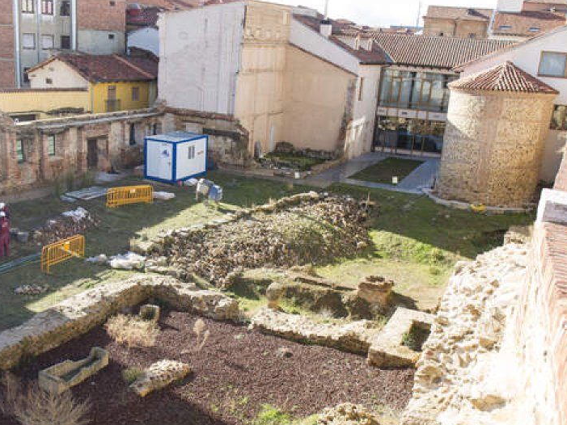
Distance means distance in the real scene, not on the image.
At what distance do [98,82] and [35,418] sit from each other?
77.0ft

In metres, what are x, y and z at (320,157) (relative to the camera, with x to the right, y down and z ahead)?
(2.02, -3.07, 34.58)

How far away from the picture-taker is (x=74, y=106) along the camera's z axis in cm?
2958

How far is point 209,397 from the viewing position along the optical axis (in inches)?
448

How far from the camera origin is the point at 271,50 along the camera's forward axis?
109 feet

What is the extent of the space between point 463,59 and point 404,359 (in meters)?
28.3

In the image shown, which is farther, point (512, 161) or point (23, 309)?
point (512, 161)

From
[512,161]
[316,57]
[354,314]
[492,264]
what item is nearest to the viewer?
[492,264]

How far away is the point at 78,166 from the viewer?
86.8ft

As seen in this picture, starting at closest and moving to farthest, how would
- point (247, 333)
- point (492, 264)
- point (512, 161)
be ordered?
point (492, 264) < point (247, 333) < point (512, 161)

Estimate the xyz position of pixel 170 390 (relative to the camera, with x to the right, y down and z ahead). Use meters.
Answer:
(-2.14, 3.36, 11.48)

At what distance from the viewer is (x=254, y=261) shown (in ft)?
65.5

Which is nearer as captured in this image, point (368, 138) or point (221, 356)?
point (221, 356)

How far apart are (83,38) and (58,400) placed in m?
36.0

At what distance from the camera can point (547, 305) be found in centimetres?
531

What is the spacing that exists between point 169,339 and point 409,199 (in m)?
17.2

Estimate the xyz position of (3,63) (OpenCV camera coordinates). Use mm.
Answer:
(-18687, -9976, 40081)

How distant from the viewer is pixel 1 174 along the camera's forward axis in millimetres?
23217

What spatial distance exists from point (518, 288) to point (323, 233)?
14.9 meters

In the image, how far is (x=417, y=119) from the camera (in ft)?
124

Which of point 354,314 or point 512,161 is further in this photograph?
point 512,161

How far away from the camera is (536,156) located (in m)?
28.3

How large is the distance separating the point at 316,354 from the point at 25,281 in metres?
8.10
